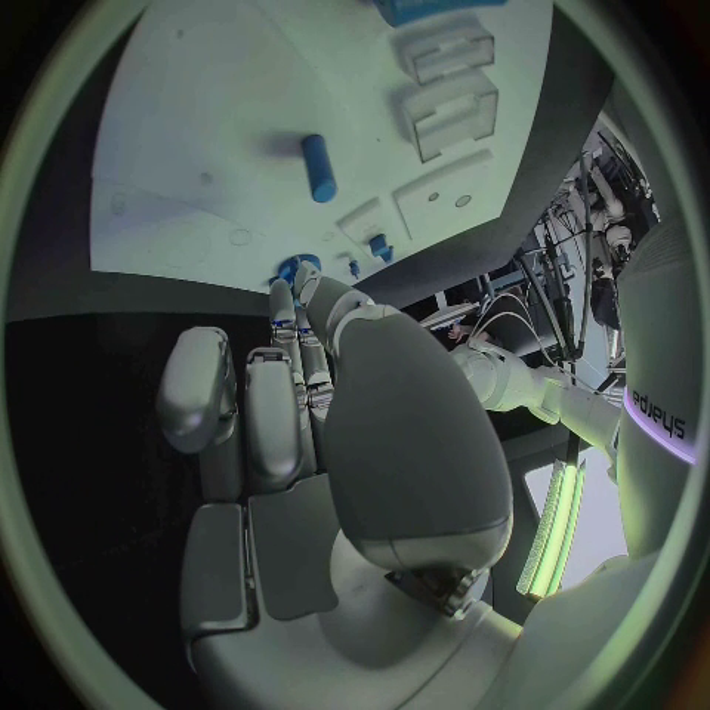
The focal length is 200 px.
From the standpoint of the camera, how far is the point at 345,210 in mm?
193

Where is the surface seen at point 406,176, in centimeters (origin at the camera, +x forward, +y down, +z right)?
(16.3, -13.8, 5.4)

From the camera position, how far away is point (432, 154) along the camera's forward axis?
12.0cm

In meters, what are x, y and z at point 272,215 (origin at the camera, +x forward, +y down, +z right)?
(0.166, -0.105, -0.073)

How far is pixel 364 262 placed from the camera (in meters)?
0.315

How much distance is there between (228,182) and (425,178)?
0.178 metres

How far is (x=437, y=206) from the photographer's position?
204 mm

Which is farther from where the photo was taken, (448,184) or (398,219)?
(398,219)

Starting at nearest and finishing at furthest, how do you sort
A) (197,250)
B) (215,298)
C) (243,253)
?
(197,250), (243,253), (215,298)

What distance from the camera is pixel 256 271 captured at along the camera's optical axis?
24.0 cm

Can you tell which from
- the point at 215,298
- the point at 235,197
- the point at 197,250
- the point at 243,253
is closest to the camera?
the point at 235,197

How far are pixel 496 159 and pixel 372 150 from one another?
14.1cm

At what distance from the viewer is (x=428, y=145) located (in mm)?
112

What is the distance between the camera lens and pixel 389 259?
0.272 metres

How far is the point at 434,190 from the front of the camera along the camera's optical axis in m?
0.176

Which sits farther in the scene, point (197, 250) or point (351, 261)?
point (351, 261)

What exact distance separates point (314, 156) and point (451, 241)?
304mm

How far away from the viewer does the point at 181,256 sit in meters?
0.154

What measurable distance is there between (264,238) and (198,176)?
96mm

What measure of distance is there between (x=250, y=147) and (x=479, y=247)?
44.3 centimetres

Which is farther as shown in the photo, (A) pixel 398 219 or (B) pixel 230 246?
(A) pixel 398 219

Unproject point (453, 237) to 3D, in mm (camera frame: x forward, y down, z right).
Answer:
(300, -162, 178)

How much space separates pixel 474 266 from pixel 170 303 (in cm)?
65.7
